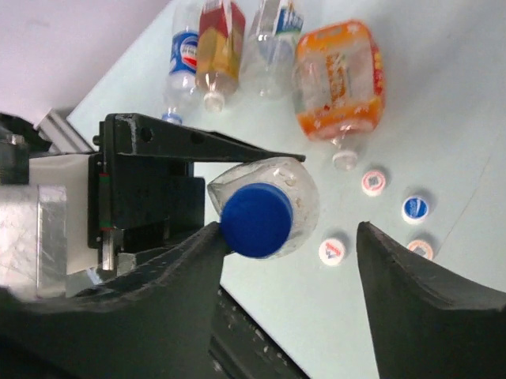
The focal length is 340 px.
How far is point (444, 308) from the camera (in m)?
0.06
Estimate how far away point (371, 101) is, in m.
0.41
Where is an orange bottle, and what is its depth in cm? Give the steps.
Pixel: (338, 91)
Endpoints: (339, 24), (339, 168)
Apparent size = 168 − 24 = 144 px
Physical size ≈ 18.4 cm
Distance from the camera = focal length × physical size / apparent size = 340 × 18.4 / 144 = 43.4 cm
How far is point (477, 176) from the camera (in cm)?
38.8
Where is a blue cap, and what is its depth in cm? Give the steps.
Pixel: (257, 213)
Endpoints: (256, 183), (256, 257)
Apparent size = 257 − 183 = 74 px
Physical size ≈ 3.0 cm
Distance from the camera = focal length × physical size / apparent size = 340 × 3.0 / 74 = 13.8 cm
